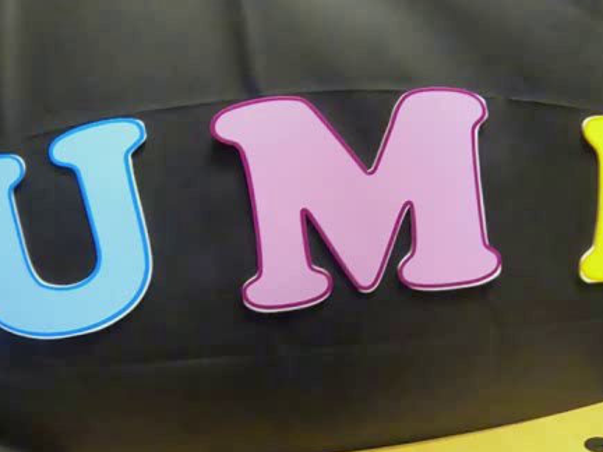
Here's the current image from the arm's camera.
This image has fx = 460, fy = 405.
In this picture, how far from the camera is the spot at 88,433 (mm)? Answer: It's 596 millimetres away.
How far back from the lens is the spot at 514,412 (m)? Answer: Estimated at 0.645 metres.
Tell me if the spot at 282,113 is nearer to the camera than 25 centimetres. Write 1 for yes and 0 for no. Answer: 0
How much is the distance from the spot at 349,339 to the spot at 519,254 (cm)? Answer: I get 29.2 centimetres.
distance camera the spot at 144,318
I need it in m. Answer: That's 0.571 metres.
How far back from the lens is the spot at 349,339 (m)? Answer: 0.610 metres, roughly.
